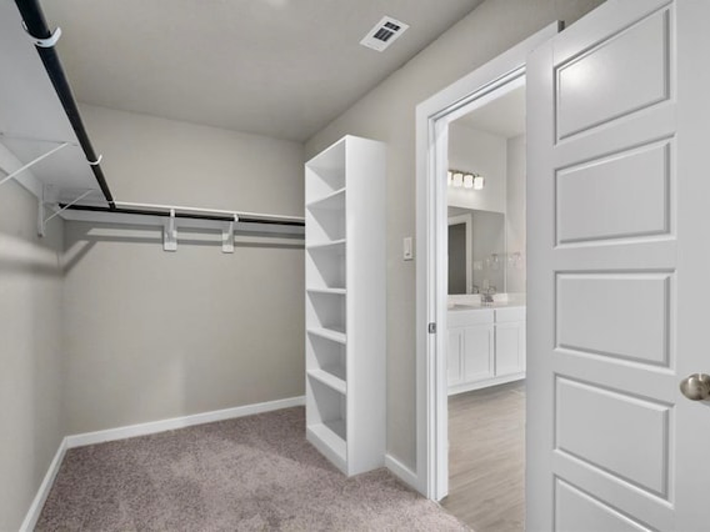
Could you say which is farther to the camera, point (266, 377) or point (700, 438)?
point (266, 377)

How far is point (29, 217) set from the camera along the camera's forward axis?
1.93 m

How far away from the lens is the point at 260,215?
3253 mm

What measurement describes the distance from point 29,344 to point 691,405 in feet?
8.39

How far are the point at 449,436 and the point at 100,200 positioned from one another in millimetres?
2945

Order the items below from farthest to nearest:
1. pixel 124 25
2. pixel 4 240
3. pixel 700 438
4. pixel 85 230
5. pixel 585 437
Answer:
pixel 85 230 > pixel 124 25 > pixel 4 240 > pixel 585 437 > pixel 700 438

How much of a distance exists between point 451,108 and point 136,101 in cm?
216

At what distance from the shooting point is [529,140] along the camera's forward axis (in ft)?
4.93

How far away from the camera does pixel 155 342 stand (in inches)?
121

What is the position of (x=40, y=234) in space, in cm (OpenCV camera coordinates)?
(-163, -17, 211)

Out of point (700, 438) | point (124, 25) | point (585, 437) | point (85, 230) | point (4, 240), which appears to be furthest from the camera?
point (85, 230)

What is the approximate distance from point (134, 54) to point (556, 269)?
2376mm

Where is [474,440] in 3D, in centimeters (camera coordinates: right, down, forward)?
(85, 124, 287)

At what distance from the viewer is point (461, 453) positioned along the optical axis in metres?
2.66

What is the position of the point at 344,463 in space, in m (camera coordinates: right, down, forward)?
(-0.06, 1.17, 2.39)

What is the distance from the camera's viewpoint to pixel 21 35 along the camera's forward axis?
2.96ft

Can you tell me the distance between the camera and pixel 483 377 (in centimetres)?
374

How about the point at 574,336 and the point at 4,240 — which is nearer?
the point at 574,336

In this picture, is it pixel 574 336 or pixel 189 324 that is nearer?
pixel 574 336

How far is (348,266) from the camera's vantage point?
239 cm

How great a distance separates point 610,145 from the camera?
48.1 inches

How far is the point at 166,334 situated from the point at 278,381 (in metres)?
1.00

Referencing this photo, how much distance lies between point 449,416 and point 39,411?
9.09ft
